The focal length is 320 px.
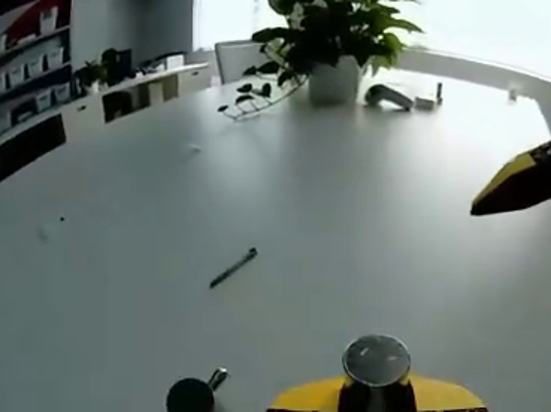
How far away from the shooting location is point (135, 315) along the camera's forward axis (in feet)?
0.713

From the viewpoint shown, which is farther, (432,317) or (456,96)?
(456,96)

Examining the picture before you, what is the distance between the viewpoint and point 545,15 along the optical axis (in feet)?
4.027

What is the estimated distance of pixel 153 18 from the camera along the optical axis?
4.188 metres

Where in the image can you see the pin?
(377,391)

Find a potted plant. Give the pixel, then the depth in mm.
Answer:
(335, 26), 662 mm

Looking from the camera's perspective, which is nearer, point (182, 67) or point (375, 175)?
point (375, 175)

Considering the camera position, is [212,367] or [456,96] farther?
[456,96]

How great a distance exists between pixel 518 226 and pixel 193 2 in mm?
4532

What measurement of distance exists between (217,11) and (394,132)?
3741 millimetres

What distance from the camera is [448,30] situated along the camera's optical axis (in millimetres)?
1784

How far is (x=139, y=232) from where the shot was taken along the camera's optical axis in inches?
12.53

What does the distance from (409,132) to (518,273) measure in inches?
15.81

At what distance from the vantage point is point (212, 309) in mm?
217

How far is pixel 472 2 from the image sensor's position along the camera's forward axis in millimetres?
1567

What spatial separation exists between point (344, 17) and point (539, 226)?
0.638 meters

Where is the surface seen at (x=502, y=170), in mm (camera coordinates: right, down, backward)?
(119, -22, -136)

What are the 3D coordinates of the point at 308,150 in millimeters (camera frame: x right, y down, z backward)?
(47, -84, -472)

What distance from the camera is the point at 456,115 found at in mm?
686
